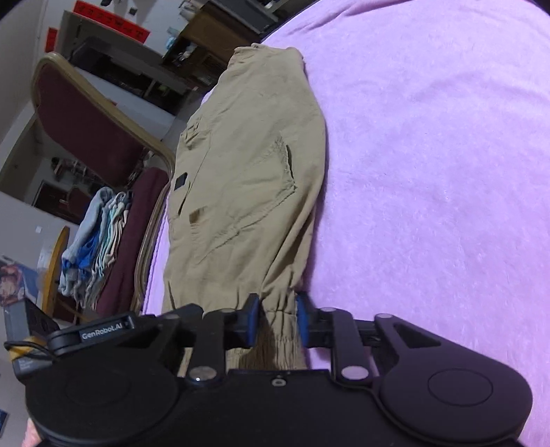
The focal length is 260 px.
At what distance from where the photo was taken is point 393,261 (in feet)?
0.432

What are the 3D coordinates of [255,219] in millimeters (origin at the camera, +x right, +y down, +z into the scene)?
(-14, -3, 187)

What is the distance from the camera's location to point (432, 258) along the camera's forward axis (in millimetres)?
116

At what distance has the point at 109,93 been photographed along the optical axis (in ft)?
8.960

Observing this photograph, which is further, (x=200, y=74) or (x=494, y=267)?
(x=200, y=74)

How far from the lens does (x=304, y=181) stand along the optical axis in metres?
0.185

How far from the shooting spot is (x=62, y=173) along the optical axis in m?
3.507

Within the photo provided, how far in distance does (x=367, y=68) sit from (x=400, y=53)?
0.119 ft

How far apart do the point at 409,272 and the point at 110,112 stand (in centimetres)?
64.5

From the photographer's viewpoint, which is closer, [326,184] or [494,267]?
[494,267]

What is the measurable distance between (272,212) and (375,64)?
0.171 meters

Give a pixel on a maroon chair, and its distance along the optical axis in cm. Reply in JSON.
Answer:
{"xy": [90, 135], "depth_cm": 55.4}

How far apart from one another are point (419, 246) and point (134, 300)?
493mm

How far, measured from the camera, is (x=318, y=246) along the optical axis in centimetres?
17.4

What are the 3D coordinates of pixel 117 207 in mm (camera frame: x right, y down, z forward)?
(-377, -43, 539)

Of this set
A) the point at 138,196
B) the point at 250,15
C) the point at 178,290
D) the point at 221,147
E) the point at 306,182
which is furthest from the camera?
the point at 250,15

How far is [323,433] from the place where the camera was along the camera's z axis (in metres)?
0.037

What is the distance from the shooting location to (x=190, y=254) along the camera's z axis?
24.4 centimetres
